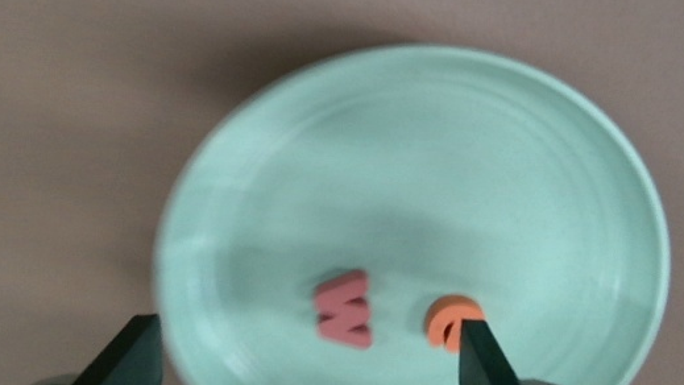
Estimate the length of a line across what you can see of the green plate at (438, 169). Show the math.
Physical size ≈ 19.7 cm
Opposite edges: (157, 252), (668, 252)
Size in the image = 668 − 157 = 511 px
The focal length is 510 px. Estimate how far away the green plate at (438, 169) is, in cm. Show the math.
Depth = focal length × physical size / size in the image = 510 × 19.7 / 511 = 19.7 cm
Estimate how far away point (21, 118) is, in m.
0.21
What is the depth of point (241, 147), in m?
0.19
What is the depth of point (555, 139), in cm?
19.9
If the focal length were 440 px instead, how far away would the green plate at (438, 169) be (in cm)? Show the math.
Depth = focal length × physical size / size in the image = 440 × 19.7 / 511 = 17.0 cm
